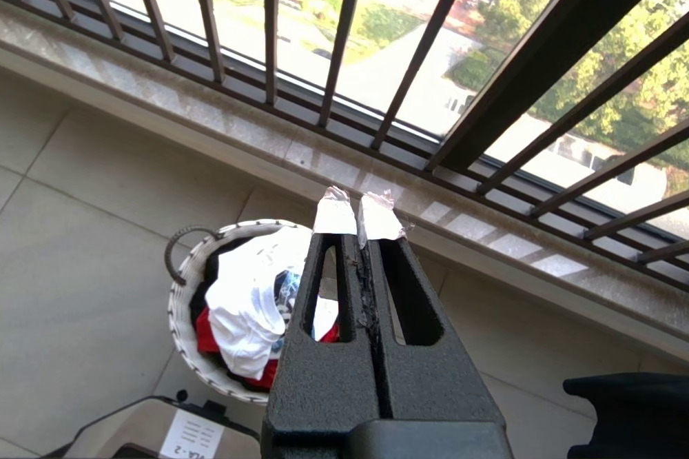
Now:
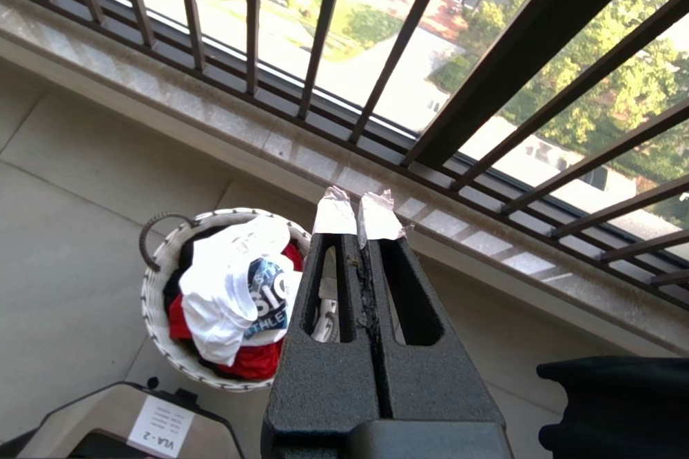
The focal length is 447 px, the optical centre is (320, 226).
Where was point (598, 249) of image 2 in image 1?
[635, 250]
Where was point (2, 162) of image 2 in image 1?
[30, 179]
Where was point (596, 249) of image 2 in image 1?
[632, 250]
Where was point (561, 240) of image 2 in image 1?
[595, 241]
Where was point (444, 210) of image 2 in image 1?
[470, 214]
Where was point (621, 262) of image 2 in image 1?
[660, 263]
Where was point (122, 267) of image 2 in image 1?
[148, 280]
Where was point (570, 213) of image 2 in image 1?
[604, 213]
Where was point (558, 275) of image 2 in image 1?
[592, 277]
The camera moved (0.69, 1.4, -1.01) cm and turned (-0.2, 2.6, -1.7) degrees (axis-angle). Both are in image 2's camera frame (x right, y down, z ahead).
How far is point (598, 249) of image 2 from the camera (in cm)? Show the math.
Same point in image 1: (635, 250)
Lens distortion: small
With the camera's turn undone = (635, 250) rotated by (0.2, -2.6, 1.7) degrees = (605, 256)
Disparity in x = 605 - 598 = 7 px, too small to triangulate
Depth ≈ 90.2 cm
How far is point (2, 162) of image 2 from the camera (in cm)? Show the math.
Same point in image 1: (30, 179)
Lens distortion: small
With the camera's turn undone = (30, 179) rotated by (0.2, -2.6, 1.7) degrees = (2, 167)
Disparity in y = 167 - 162 = 5 px, too small to triangulate
Depth ≈ 102.0 cm
